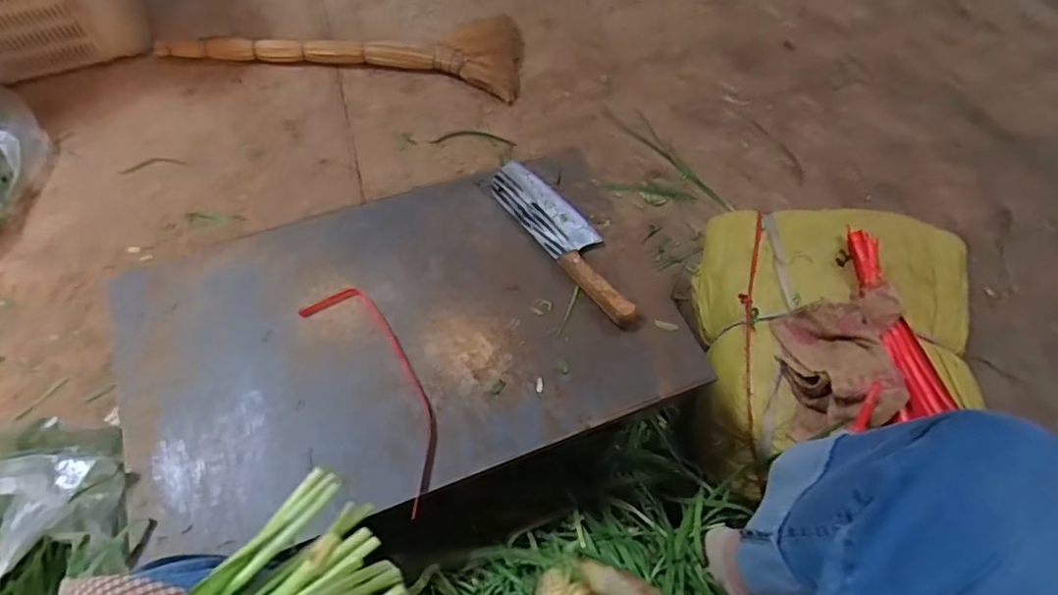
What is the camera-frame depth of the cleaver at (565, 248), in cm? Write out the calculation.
Opposite edges: (498, 168), (638, 313)
True size parallel to the image plane ≈ 25.5 cm
Apparent size = √((638 - 498)² + (313 - 168)²) = 202 px
Focal length ≈ 590 px
Depth = focal length × true size / apparent size = 590 × 25.5 / 202 = 74.5 cm
